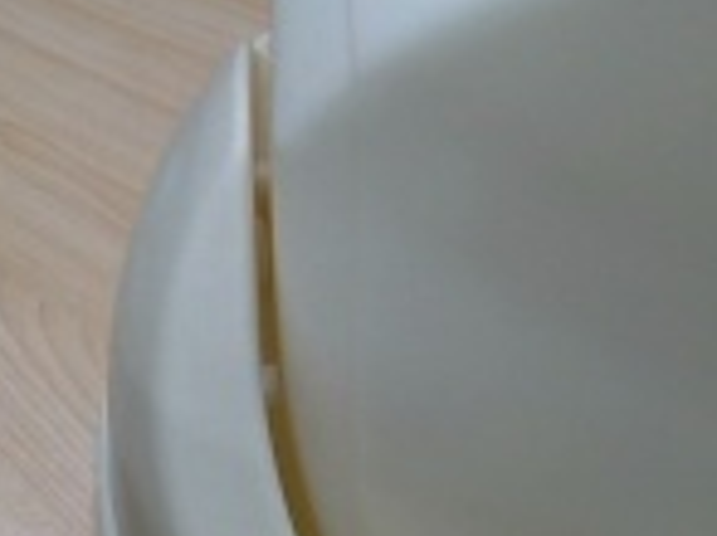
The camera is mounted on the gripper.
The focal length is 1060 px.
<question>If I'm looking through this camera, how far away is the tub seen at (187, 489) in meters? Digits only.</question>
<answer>0.092</answer>
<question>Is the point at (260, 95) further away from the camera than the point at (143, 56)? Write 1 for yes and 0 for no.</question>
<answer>0</answer>
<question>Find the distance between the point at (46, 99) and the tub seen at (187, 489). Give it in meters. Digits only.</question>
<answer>0.362</answer>
